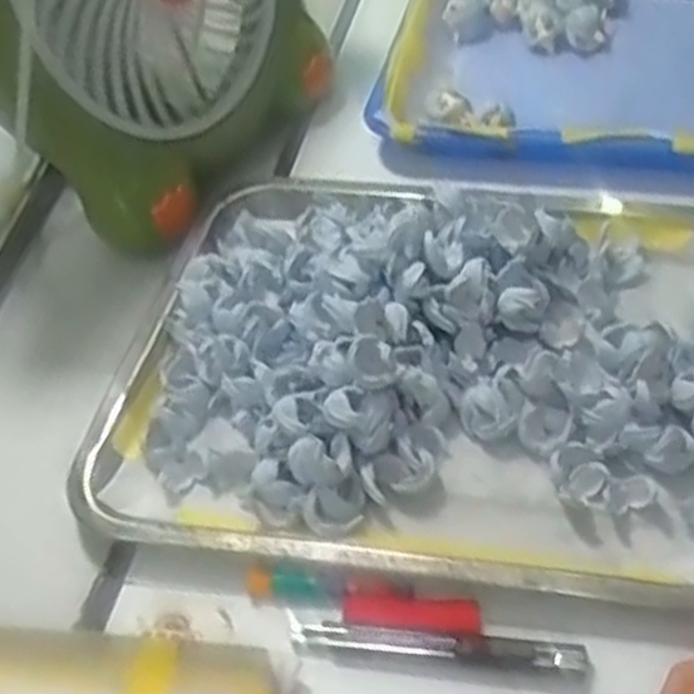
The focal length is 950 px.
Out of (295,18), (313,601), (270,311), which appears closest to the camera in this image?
(313,601)

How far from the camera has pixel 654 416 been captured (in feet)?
1.547

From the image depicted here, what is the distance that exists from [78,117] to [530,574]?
36.7 centimetres

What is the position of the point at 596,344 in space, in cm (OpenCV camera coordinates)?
(13.6, -0.2, 51.5)

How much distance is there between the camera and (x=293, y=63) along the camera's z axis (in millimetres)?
668

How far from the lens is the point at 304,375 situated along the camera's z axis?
20.14 inches

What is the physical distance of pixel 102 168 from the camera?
61.8 centimetres

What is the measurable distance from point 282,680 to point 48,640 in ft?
0.362

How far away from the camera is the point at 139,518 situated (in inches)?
19.35

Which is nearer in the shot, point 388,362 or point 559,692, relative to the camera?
point 559,692

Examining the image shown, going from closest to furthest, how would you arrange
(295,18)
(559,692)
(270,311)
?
(559,692), (270,311), (295,18)

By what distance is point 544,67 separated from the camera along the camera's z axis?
716mm

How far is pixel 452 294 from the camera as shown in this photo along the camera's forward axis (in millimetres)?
516

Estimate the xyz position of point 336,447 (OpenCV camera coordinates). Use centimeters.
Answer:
(-0.4, 5.1, 48.1)

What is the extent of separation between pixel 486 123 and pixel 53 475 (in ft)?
1.105

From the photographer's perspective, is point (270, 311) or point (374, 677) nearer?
point (374, 677)

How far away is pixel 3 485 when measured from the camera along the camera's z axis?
1.923 feet

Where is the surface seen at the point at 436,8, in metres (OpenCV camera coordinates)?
(0.070, -0.238, 0.744)

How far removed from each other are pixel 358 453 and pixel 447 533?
0.195 ft

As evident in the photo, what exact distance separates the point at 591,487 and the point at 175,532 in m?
0.203

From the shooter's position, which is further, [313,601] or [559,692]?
[313,601]

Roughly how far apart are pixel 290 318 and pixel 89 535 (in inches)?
6.16

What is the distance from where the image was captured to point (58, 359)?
24.81 inches
